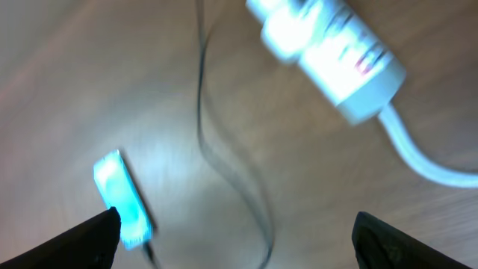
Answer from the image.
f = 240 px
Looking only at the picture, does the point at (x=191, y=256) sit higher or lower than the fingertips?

Lower.

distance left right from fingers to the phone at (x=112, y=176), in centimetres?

20.8 centimetres to the left.

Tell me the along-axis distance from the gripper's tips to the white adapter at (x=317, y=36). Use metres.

0.219 metres.

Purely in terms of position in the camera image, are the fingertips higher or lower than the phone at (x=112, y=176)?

Lower.

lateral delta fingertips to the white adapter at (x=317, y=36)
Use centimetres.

8.9 centimetres to the right.

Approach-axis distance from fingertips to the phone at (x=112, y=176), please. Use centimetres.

26.2 centimetres.

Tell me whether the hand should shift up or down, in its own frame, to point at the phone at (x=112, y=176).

Down.

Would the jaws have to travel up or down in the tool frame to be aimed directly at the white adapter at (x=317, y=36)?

Up.

